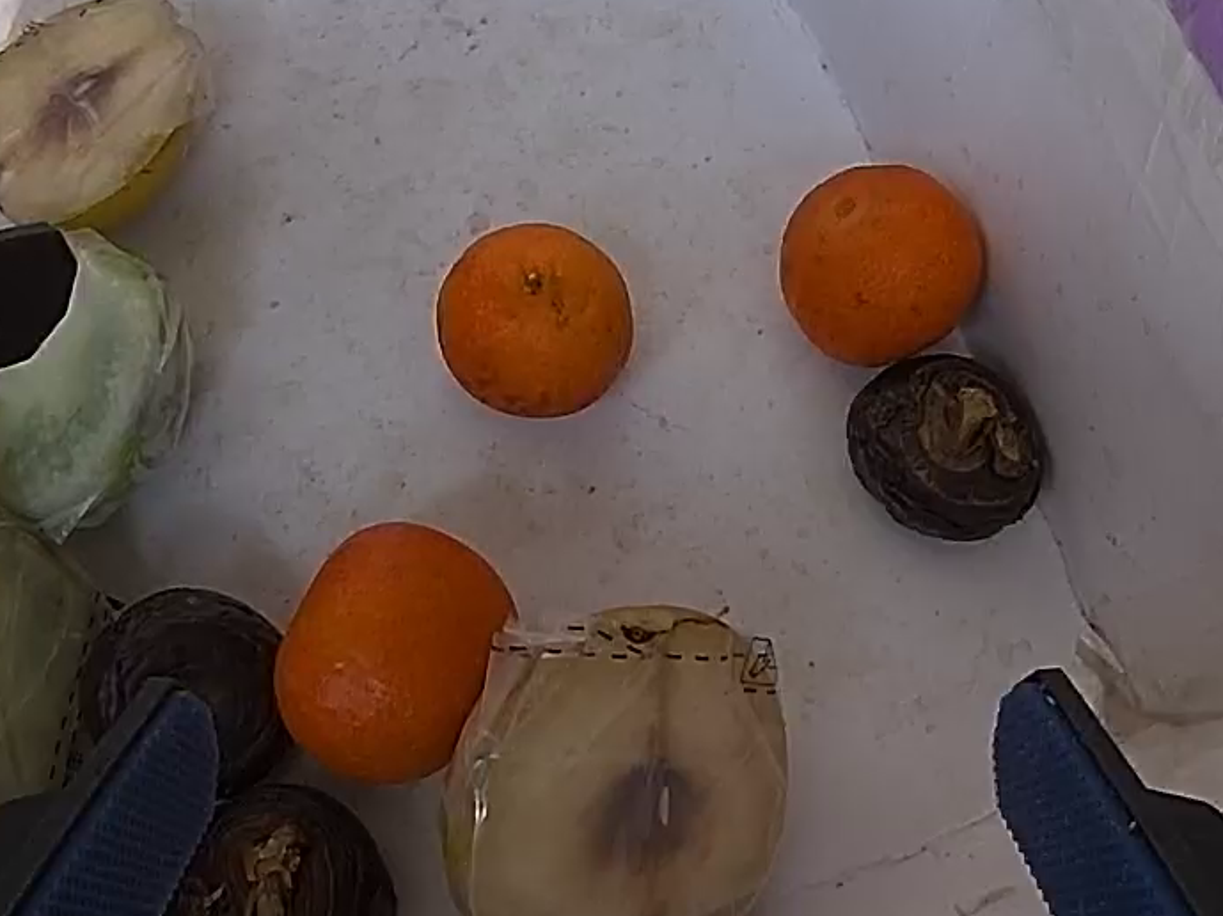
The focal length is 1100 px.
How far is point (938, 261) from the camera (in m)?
0.200
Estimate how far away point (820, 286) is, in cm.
20.9
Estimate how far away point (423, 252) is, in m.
0.238
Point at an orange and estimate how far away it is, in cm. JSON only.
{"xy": [389, 638], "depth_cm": 16.8}
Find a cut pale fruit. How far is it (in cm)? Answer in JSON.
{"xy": [84, 109], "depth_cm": 21.9}
